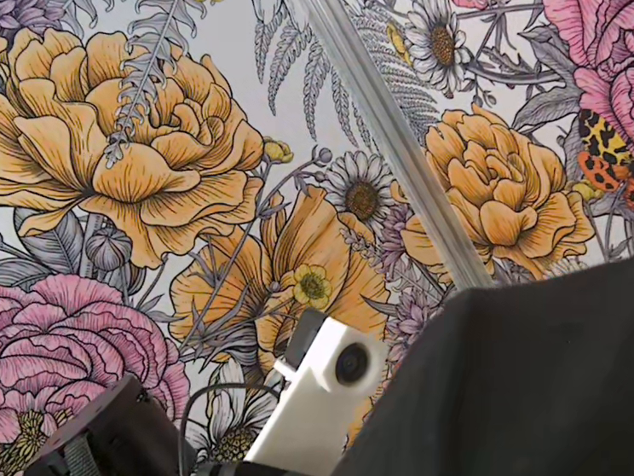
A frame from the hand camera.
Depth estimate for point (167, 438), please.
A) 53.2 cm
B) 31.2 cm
B)
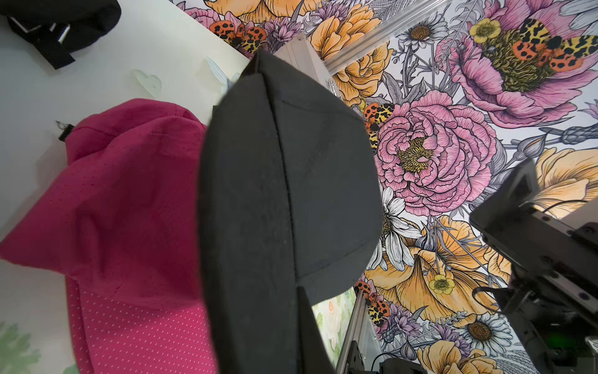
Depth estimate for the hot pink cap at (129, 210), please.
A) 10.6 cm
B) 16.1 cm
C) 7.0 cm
B)
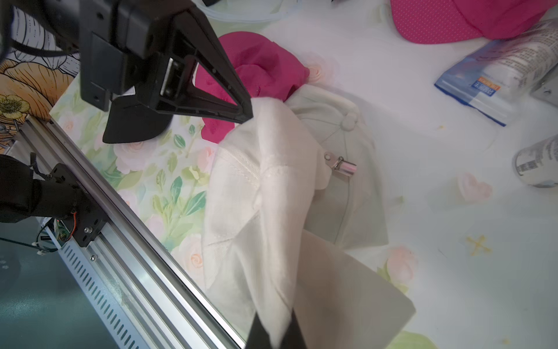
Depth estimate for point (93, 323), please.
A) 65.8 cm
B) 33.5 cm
B)
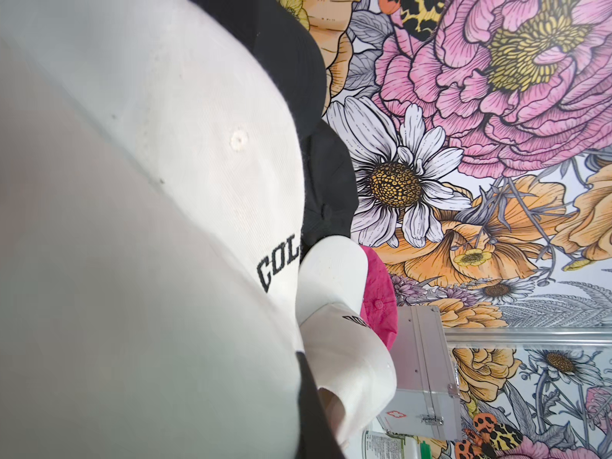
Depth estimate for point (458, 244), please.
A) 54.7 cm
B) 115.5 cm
A)
